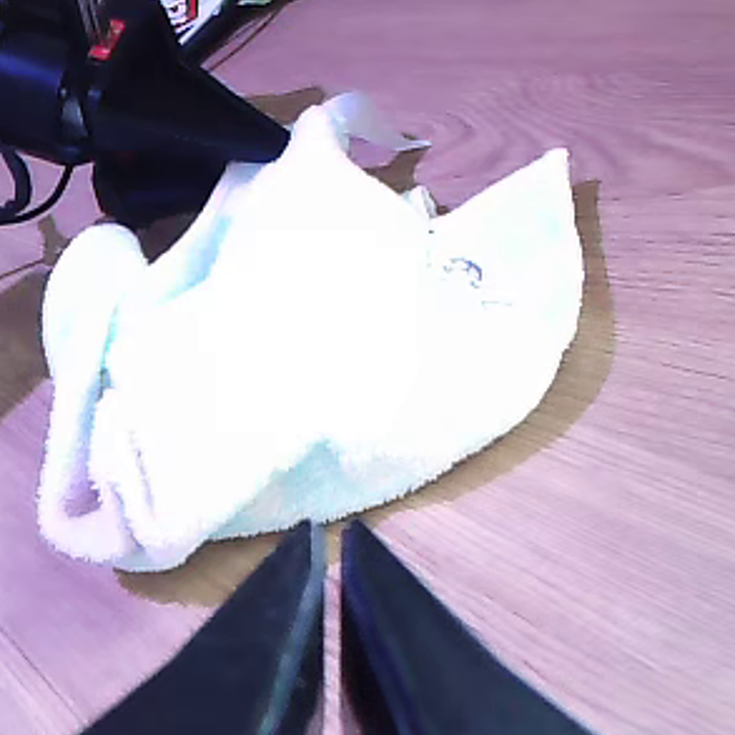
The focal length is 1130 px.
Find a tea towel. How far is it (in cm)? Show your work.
Position in the image: (322, 352)
Edges: (53, 391), (578, 238)
Apparent size = √((578 - 53)² + (391 - 238)²) = 547 px
Actual size ≈ 17.6 cm
Depth = focal length × actual size / apparent size = 1130 × 17.6 / 547 = 36.4 cm
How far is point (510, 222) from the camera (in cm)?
38.6
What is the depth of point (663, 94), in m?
0.42
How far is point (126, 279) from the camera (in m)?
0.39
